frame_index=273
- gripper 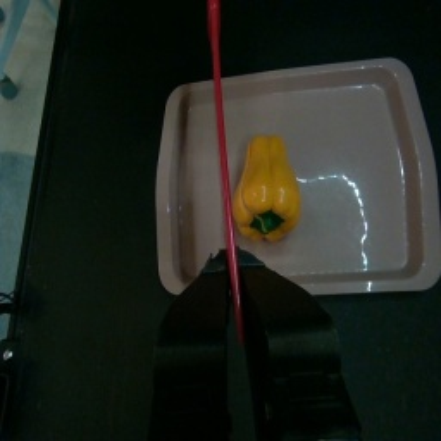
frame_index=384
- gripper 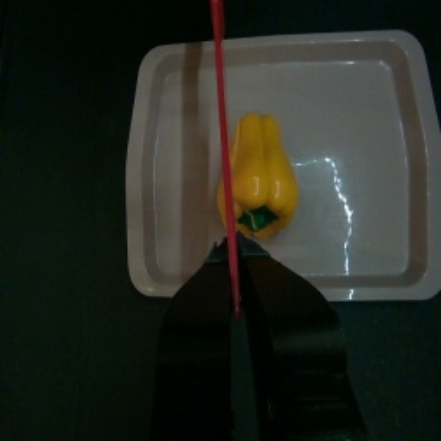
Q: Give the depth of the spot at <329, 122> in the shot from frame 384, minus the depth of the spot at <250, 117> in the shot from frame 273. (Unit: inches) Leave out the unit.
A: -1.6
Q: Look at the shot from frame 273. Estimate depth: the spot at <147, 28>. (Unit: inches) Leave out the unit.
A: 12.2
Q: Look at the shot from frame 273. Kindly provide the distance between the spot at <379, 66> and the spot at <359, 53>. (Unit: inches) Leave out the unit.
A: 1.2
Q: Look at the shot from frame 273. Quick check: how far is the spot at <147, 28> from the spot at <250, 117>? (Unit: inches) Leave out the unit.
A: 6.2
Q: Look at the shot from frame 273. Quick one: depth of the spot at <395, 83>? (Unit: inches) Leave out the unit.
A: 9.0
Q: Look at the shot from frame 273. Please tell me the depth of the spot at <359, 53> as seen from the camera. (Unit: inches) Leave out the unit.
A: 10.1
